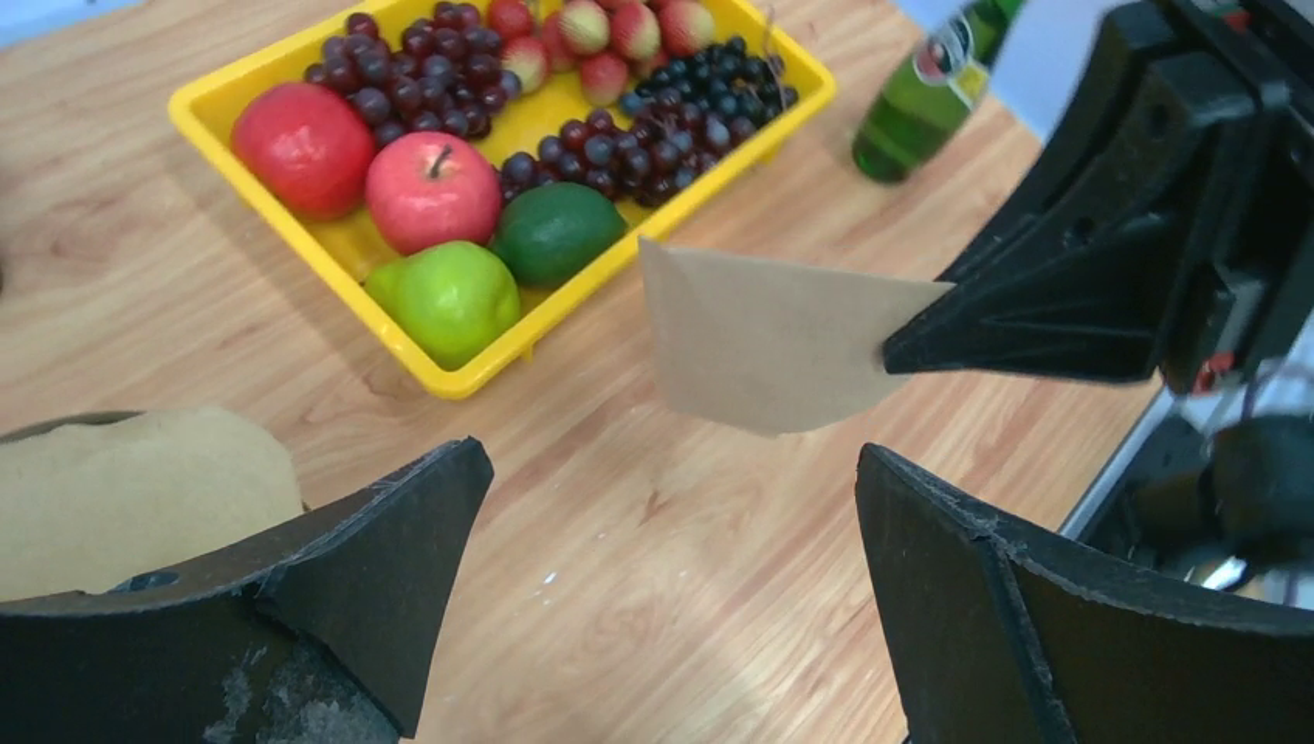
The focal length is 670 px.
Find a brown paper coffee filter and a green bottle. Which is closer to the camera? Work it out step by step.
Brown paper coffee filter: at (773, 329), depth ≈ 24.4 cm
Green bottle: at (933, 92), depth ≈ 46.4 cm
Compare the depths: 24.4 < 46.4
Closer: brown paper coffee filter
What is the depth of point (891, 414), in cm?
47.5
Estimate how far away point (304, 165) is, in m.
0.377
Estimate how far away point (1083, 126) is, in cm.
17.8
